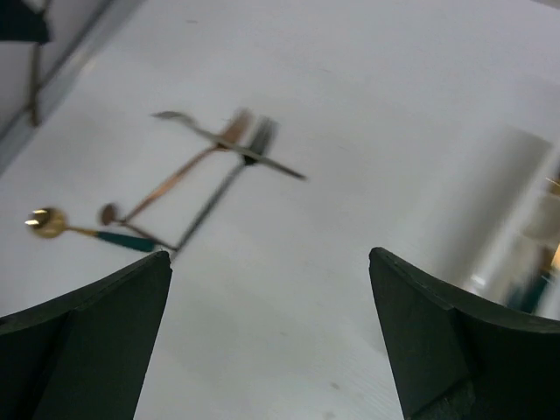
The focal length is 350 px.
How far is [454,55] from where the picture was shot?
0.40 meters

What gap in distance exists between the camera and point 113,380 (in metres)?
0.10

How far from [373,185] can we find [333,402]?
0.737 ft

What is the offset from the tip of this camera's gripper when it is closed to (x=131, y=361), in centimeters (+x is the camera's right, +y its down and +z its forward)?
(-4.3, 2.9, -3.9)

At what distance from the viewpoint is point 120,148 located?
0.46 metres

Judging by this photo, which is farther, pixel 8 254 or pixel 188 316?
pixel 8 254

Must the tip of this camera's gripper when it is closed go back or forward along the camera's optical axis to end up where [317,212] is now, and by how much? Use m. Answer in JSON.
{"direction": "forward", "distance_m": 0.237}

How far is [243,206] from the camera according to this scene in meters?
0.41

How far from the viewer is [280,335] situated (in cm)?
35.9

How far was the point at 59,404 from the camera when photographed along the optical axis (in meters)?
0.08

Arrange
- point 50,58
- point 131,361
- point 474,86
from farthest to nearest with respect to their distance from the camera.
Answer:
point 50,58 → point 474,86 → point 131,361

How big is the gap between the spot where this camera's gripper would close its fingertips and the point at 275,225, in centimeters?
24.3

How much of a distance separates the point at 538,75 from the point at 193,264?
43.9cm

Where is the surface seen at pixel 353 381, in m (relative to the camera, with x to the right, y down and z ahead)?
(0.070, 0.165, 0.334)

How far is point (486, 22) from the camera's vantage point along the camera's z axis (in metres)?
0.41

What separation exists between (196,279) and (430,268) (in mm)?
252

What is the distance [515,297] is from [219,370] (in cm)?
30.0

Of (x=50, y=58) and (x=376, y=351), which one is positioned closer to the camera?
(x=376, y=351)

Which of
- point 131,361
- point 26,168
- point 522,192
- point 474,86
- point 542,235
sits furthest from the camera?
point 26,168

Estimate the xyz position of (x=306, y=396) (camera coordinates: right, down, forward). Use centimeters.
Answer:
(2.5, 18.2, 33.9)

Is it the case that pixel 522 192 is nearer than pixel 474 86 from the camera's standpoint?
Yes

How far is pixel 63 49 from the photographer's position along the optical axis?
0.58 m

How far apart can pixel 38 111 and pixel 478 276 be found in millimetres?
622

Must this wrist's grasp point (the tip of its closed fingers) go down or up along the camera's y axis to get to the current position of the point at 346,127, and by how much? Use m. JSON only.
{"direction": "up", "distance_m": 0.119}

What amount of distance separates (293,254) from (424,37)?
0.31m

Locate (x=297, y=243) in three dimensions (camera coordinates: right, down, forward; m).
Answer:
(0.018, 0.034, 0.381)

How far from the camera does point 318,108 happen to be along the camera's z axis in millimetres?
419
